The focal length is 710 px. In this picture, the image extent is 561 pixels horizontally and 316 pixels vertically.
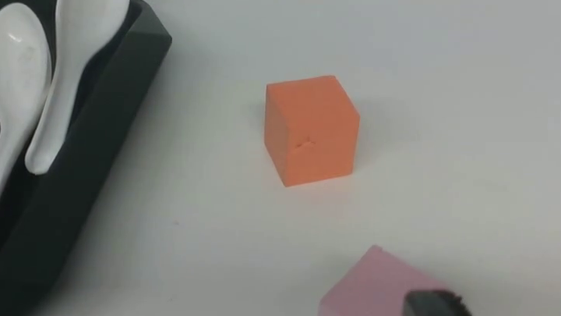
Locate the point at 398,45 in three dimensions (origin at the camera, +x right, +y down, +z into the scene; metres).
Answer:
(0.072, -0.069, 0.442)

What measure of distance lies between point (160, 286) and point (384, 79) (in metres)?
0.19

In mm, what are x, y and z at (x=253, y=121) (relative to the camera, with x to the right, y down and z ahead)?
(-15, -20, 388)

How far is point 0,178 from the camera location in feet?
1.03

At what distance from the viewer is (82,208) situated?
0.29 m

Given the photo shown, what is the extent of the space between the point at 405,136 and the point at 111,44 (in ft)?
0.58

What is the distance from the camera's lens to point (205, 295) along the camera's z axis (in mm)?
297

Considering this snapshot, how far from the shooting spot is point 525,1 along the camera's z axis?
481mm

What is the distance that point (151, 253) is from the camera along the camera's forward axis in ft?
1.03

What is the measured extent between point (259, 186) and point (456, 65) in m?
0.15

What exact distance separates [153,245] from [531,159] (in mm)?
191

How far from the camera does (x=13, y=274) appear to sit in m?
0.27

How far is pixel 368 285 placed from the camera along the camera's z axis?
0.26 metres

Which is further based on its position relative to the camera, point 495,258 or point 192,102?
point 192,102

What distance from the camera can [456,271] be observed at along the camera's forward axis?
0.31m

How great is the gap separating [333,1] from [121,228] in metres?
0.24

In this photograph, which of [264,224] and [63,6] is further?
[63,6]

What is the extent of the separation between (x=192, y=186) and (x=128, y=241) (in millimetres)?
45

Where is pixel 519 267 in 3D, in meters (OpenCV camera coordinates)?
(0.101, 0.047, 0.309)

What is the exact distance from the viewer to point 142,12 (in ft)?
1.40

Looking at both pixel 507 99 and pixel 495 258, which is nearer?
pixel 495 258
